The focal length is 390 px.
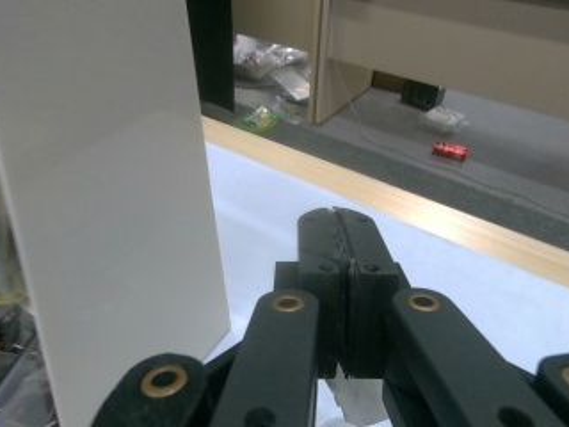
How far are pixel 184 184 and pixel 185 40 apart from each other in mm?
62

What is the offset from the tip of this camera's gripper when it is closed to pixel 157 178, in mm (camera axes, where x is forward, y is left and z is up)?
(53, 66, 21)

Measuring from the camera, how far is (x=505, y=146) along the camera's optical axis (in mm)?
1724

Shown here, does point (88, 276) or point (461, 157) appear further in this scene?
point (461, 157)

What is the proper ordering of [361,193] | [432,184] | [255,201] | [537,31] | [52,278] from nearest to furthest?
1. [52,278]
2. [255,201]
3. [361,193]
4. [537,31]
5. [432,184]

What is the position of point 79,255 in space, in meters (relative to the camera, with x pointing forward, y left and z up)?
(0.144, 0.075, -0.015)

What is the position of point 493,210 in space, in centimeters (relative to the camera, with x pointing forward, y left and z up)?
(138.6, -76.4, 1.0)

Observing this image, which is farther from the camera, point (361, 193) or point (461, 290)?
point (361, 193)

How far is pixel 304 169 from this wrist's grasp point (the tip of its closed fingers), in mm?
355

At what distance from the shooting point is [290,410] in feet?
0.157

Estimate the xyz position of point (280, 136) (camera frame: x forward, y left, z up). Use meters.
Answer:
(1.722, 0.019, 0.344)

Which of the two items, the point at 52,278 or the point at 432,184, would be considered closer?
the point at 52,278

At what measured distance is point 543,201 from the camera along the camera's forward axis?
1434 mm

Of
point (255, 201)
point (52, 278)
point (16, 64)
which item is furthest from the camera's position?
point (255, 201)

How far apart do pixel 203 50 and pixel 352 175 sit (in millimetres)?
1203

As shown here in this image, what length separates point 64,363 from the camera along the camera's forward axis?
15.7 cm

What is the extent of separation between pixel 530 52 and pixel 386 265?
144.1 cm

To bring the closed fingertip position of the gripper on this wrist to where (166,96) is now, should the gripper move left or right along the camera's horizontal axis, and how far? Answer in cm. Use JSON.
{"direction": "left", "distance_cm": 5.8}

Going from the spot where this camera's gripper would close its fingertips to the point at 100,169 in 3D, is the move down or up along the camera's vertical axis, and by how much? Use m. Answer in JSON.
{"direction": "up", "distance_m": 0.022}

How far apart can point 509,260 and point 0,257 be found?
38.4 centimetres

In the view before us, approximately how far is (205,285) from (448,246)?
0.757 feet

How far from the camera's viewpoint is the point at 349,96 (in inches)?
76.71

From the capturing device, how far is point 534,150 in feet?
5.594

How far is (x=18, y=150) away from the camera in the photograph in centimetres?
11.2

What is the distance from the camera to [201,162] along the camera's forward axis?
18.7 centimetres

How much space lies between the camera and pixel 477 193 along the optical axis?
1460 mm

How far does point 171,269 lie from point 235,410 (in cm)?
15.6
